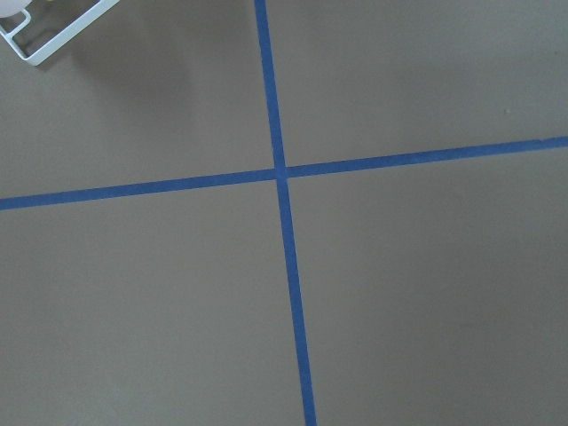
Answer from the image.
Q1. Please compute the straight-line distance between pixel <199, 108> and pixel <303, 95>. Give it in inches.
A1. The distance is about 3.6 inches.

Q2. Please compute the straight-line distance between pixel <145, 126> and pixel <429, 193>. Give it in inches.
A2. The distance is about 10.2 inches.

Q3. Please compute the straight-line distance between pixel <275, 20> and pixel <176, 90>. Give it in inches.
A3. The distance is about 4.2 inches.

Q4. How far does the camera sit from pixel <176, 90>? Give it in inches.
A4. Close to 14.4 inches.

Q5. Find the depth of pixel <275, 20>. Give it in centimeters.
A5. It's roughly 36.6 centimeters from the lens.

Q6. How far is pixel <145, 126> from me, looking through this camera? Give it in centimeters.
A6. I'd say 36.5 centimeters.

